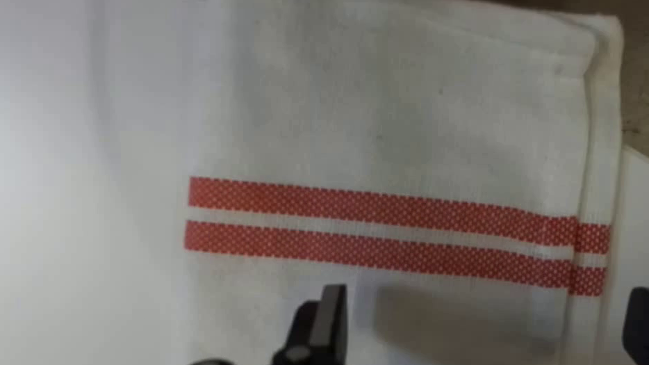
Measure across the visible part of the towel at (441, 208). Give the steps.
Physical span ≈ 14.4 cm
Opposite edges: (188, 201), (612, 213)
Span in the image = √((612 − 188)² + (213 − 201)²) = 424 px
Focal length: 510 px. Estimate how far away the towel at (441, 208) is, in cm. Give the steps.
Distance from the camera = focal length × physical span / span in the image = 510 × 14.4 / 424 = 17.3 cm
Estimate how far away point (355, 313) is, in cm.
17.6
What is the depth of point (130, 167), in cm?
16.9
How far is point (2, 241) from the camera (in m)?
0.171
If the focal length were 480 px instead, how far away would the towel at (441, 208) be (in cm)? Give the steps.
Distance from the camera = focal length × physical span / span in the image = 480 × 14.4 / 424 = 16.3 cm
